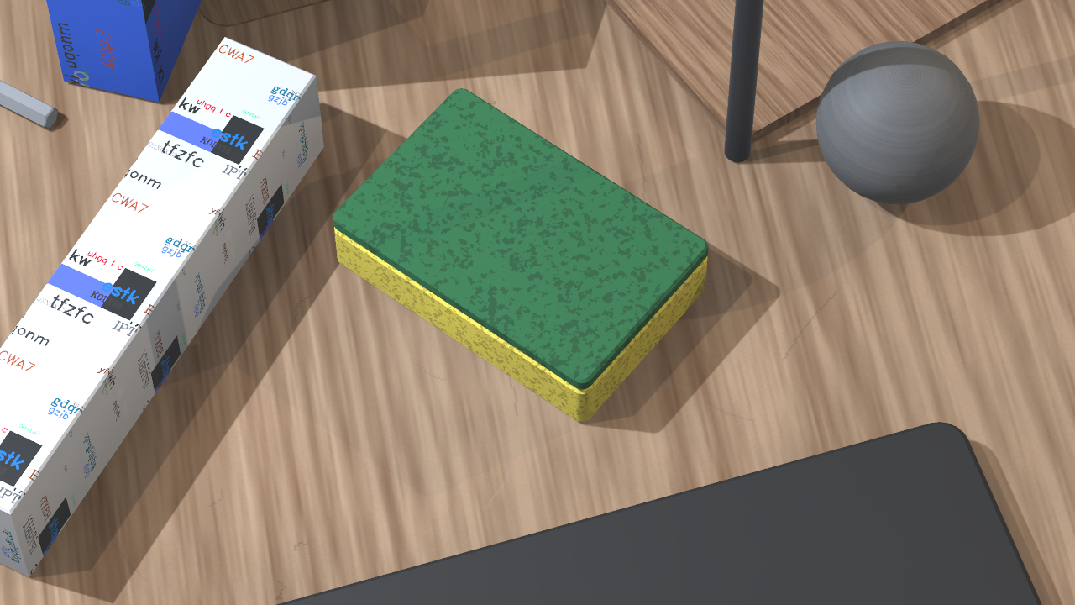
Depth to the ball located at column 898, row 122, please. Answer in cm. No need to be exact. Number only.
109
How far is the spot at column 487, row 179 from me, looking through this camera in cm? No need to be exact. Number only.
111
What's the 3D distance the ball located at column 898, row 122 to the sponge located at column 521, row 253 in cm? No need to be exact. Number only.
14
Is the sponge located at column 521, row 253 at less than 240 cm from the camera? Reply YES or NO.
YES
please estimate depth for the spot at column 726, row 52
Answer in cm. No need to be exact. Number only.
116
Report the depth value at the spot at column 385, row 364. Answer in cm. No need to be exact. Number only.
110
